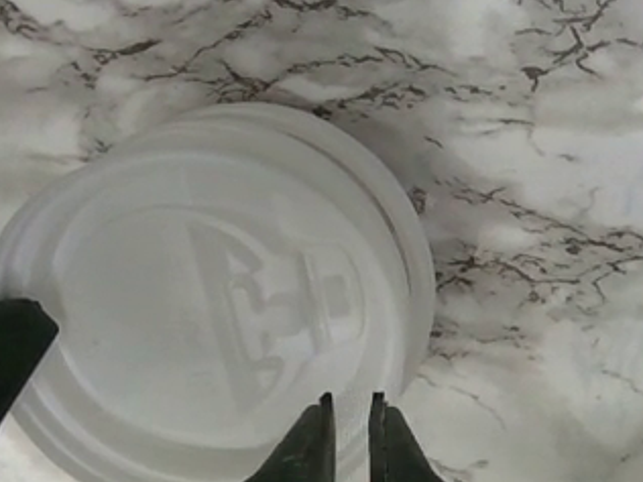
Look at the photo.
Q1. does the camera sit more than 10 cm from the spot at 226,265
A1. yes

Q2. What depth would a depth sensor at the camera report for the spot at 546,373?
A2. roughly 21.2 cm

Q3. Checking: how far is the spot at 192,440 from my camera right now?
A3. roughly 19.6 cm

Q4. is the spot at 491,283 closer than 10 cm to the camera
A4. no

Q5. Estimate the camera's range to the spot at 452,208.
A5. roughly 20.7 cm

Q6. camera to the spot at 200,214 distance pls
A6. roughly 17.2 cm

